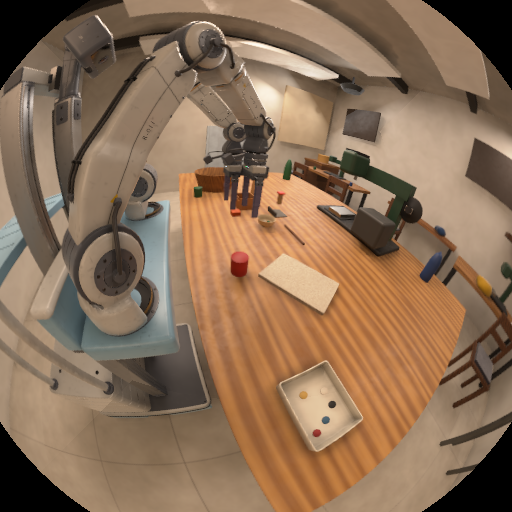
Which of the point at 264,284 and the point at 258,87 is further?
the point at 258,87

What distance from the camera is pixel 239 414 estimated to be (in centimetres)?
33.7

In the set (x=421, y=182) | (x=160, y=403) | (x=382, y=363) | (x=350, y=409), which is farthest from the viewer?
(x=421, y=182)

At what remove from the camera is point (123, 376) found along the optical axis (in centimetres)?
42.4

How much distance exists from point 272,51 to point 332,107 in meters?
2.436

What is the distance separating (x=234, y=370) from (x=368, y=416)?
1.422 feet

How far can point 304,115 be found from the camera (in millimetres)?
3305

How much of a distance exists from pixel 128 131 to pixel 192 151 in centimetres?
380.9

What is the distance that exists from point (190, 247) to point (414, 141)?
401.5 cm

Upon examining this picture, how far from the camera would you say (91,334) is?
0.186 m

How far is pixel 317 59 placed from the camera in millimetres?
1906

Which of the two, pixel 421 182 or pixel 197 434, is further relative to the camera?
pixel 421 182

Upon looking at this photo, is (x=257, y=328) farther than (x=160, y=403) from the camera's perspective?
No

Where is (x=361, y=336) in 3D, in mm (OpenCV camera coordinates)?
(386, 294, 551)

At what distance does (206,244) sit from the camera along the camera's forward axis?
34.60 inches

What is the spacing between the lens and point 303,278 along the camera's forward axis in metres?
0.743

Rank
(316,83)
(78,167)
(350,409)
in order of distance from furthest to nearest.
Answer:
(316,83) → (350,409) → (78,167)

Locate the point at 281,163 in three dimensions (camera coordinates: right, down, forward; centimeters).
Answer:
(62.3, -225.9, 407.4)

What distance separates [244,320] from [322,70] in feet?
13.459

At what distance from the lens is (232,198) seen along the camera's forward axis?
56.8cm

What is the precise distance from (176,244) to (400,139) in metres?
4.318

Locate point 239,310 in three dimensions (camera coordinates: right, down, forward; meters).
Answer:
(-0.056, 0.185, 0.604)

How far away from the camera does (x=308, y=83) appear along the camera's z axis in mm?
2849
